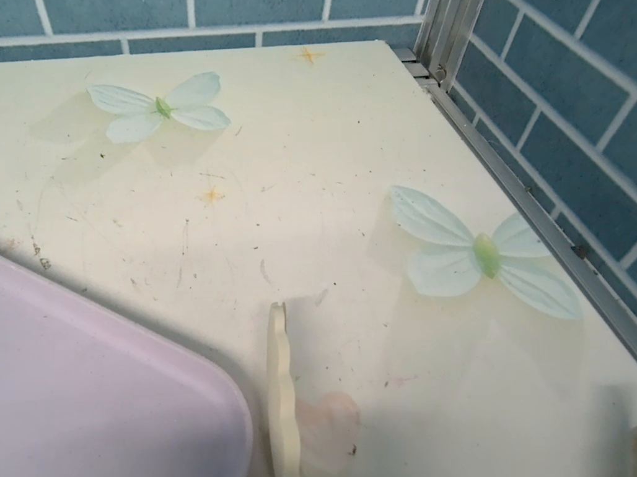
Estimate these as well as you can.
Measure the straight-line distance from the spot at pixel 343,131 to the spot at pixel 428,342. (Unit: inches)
About 6.6 in
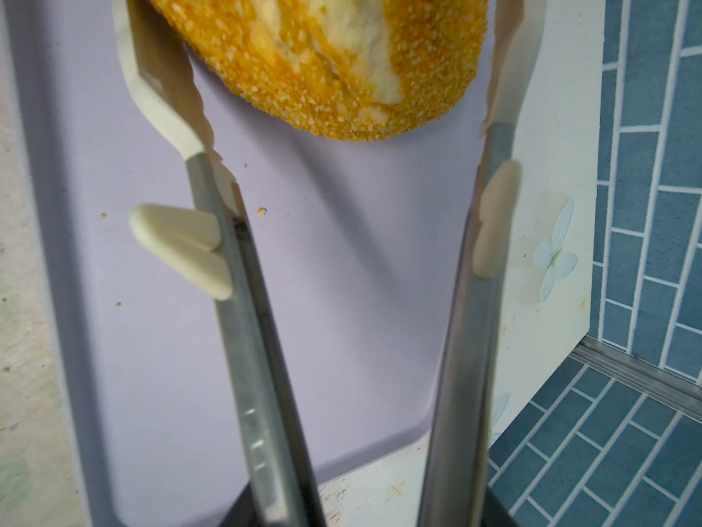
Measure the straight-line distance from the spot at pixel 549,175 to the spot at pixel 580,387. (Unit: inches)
About 15.6 in
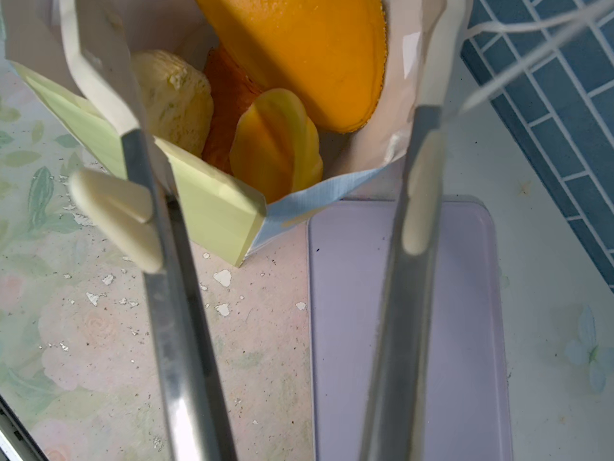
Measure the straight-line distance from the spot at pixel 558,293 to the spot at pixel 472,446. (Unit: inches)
About 9.8 in
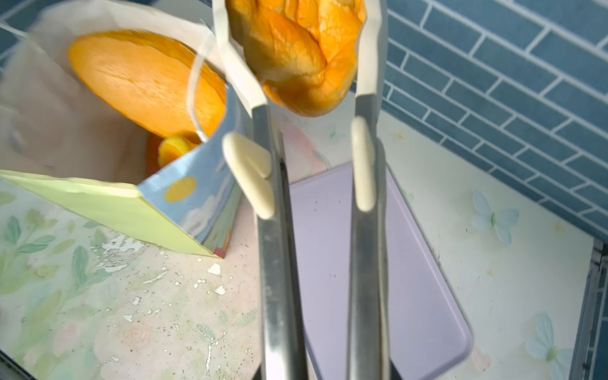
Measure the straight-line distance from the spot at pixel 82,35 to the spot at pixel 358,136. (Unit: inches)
About 13.3 in
